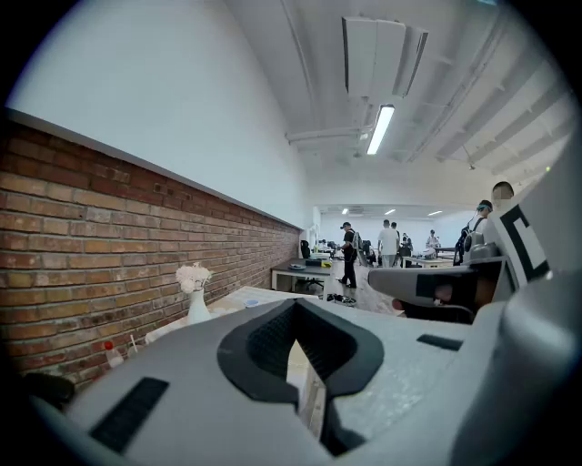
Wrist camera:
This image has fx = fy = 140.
the point at (215, 124) range from camera	0.66 meters
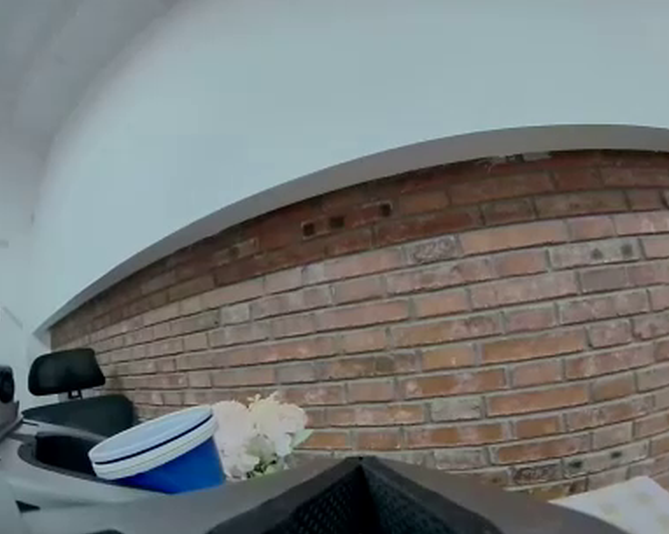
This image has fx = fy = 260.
the point at (412, 501) range from camera	0.06 meters
